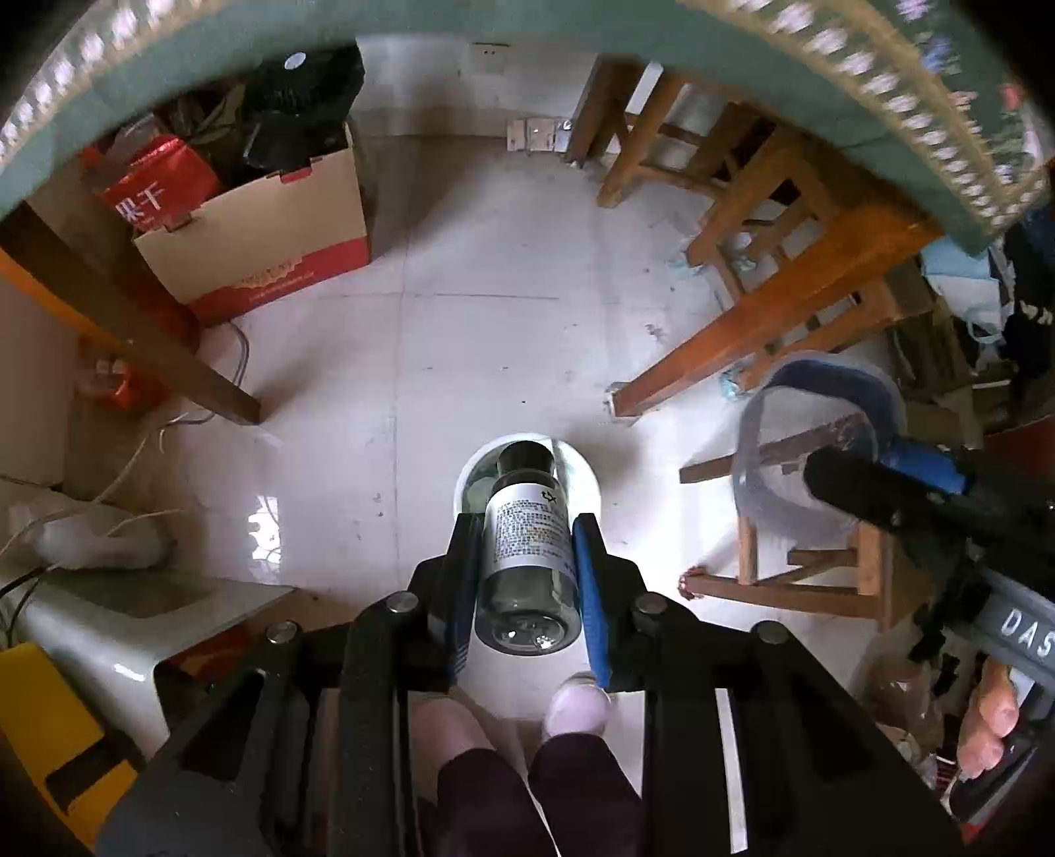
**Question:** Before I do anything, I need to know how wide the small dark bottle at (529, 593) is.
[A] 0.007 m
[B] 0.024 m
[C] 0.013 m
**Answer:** [B]

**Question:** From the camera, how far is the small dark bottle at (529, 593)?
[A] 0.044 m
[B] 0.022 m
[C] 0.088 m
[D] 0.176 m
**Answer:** [C]

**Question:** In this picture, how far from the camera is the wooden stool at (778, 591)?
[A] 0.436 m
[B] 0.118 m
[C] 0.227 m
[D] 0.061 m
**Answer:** [A]

